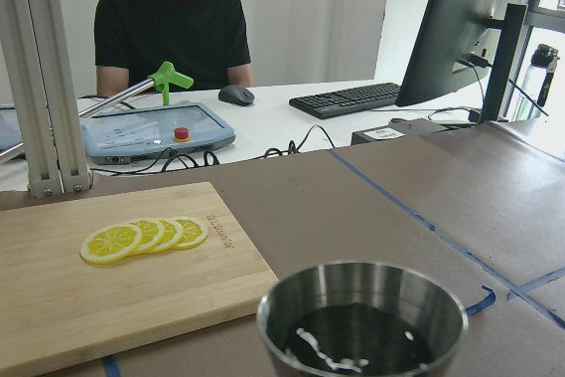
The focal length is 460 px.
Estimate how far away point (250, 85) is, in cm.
155.9
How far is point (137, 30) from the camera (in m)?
1.361
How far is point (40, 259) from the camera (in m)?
0.439
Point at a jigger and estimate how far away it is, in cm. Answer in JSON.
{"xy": [360, 335], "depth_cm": 14.8}
